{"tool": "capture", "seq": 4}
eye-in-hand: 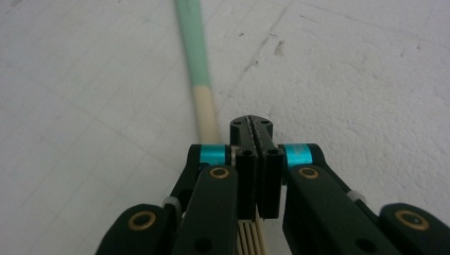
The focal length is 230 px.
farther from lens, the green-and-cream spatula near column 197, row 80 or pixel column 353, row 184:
green-and-cream spatula near column 197, row 80
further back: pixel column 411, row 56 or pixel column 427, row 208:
pixel column 411, row 56
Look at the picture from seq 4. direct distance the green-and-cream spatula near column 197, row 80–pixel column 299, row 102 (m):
0.057
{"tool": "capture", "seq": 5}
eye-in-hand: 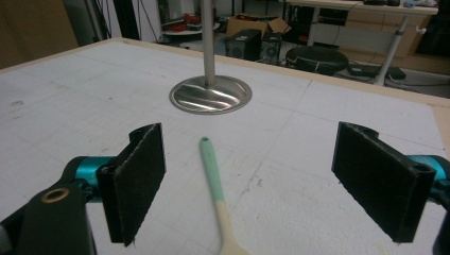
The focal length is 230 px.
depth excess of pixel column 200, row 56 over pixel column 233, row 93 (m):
0.171
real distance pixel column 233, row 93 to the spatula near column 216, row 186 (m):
0.202
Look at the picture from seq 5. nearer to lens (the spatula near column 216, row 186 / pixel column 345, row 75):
spatula near column 216, row 186
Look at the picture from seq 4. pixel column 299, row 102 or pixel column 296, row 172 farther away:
pixel column 299, row 102
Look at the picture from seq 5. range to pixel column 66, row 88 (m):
0.440
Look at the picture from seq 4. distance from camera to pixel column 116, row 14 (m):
0.158
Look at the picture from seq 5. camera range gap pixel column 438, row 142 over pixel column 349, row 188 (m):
0.216
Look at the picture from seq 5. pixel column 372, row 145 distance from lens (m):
0.076
